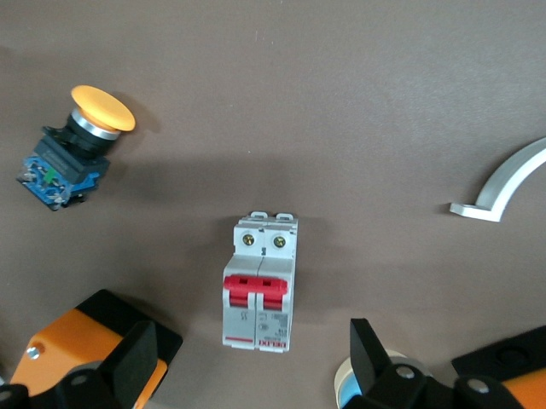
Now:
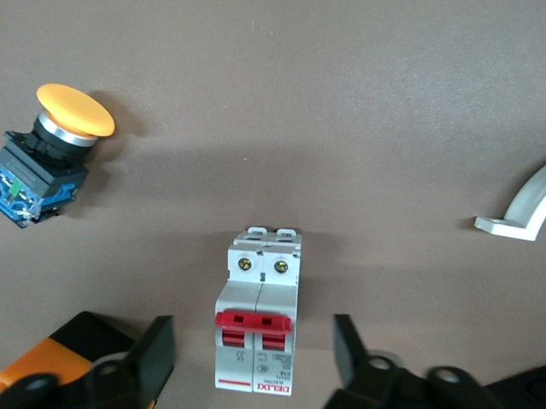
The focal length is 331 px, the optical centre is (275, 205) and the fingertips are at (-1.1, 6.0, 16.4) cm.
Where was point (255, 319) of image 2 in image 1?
[257, 281]
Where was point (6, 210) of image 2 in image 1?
[40, 195]
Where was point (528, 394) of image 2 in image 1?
[498, 361]
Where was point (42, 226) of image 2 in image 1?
[68, 211]
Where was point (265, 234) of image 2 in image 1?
[266, 218]
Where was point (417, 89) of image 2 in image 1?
[398, 91]
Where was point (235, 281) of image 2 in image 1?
[239, 254]
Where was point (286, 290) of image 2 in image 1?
[283, 262]
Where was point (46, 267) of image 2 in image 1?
[71, 249]
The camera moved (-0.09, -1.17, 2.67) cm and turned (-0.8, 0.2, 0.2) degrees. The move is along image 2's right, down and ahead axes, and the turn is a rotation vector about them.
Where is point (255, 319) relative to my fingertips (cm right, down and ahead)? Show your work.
Same point in image 1: (257, 281)
Lens distortion: small
Without the rotation = (257, 281) rotated by (0.8, -0.2, -0.2) degrees = (256, 276)
Shift in y = 276 − 319 = -43 px
Pixels from centre = 276 − 205 = 71 px
Depth = (focal length × move down − pixels from centre × move ahead) / shift = (331 × (-1.17) − 71 × 2.67) / (-43) = (-387.27 − 189.57) / (-43) = -576.84 / (-43) = 13.4 cm
Right of the camera = (x − centre x) × depth / focal length = (255 − 275) × 13.4 / 331 = -0.8 cm
Down from the camera = (y − centre y) × depth / focal length = (319 − 205) × 13.4 / 331 = 4.6 cm
Offset = (right, down, depth) − fingertips = (-0.8, 4.6, 13.4) − (-1.1, 6.0, 16.4) = (0.3, -1.4, -3.0) cm
If I closed now, would that point be between the fingertips? maybe
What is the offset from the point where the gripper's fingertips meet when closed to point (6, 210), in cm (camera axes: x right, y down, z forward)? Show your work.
Same point in image 1: (40, 195)
Lens distortion: small
Without the rotation = (40, 195) rotated by (0.8, -0.2, -0.2) degrees = (38, 191)
Shift in x = 38 − 6 = 32 px
Pixels from centre = 38 − 275 = -237 px
Depth = (focal length × move right − pixels from centre × move ahead) / shift = (331 × (-0.09) − (-237) × 2.67) / 32 = (-29.79 − (-632.79)) / 32 = 603 / 32 = 18.8 cm
Right of the camera = (x − centre x) × depth / focal length = (6 − 275) × 18.8 / 331 = -15.3 cm
Down from the camera = (y − centre y) × depth / focal length = (210 − 205) × 18.8 / 331 = 0.3 cm
Offset = (right, down, depth) − fingertips = (-15.3, 0.3, 18.8) − (-1.1, 6.0, 16.4) = (-14.2, -5.7, 2.4) cm
If I closed now, would that point be between the fingertips? no
